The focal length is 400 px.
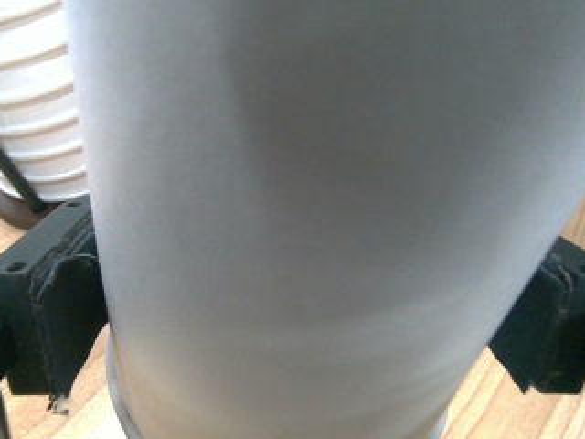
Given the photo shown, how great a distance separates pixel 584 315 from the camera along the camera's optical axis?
0.069m

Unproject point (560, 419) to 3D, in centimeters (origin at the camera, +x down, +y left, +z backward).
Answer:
(7.3, -9.7, -15.4)

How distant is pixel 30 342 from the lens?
0.063 m

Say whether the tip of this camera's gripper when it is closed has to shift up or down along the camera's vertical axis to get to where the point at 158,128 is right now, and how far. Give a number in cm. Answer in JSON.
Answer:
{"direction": "up", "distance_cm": 1.7}

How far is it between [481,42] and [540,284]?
5.0 cm

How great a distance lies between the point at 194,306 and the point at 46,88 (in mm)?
142

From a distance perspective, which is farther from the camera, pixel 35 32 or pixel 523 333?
pixel 35 32

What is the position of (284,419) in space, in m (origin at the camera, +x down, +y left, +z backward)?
(0.033, 0.001, -0.065)

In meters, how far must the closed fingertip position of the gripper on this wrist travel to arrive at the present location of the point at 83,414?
0.106

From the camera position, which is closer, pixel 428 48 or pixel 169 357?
pixel 428 48

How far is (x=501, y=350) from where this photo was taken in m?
0.085

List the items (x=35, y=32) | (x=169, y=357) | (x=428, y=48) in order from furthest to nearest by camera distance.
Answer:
(x=35, y=32) → (x=169, y=357) → (x=428, y=48)

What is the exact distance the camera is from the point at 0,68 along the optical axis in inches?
5.37

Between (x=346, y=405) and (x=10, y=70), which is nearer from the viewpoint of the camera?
(x=346, y=405)

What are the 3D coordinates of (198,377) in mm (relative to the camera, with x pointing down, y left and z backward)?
(25, 15, -62)

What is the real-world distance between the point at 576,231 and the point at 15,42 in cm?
26.7

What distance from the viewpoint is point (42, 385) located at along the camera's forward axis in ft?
0.216

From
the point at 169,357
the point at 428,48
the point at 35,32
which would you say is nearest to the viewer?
the point at 428,48

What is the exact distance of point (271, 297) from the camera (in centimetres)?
5.2

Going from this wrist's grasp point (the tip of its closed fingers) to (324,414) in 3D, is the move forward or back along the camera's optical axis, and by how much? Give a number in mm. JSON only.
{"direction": "back", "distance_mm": 48}

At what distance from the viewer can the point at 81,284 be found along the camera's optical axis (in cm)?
7.1

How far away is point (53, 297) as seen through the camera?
0.064 metres

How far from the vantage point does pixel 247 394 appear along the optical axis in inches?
2.45

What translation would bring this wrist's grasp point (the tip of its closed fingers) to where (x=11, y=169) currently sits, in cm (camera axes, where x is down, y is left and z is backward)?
(-2.9, 12.5, -5.2)

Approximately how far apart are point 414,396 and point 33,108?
0.169m
